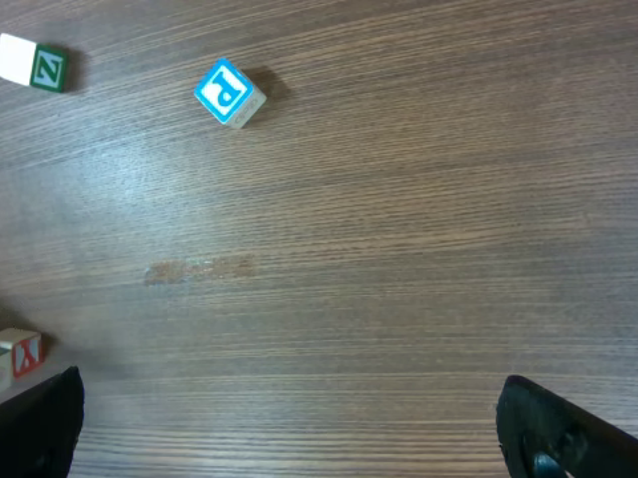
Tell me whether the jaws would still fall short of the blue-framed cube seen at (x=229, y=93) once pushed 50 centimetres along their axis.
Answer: no
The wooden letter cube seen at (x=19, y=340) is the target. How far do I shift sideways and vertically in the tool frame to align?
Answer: 21.8 centimetres left / 14.5 centimetres down
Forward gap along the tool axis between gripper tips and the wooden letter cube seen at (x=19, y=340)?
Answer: ~20.2 centimetres
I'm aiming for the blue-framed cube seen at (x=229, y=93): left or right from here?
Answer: left
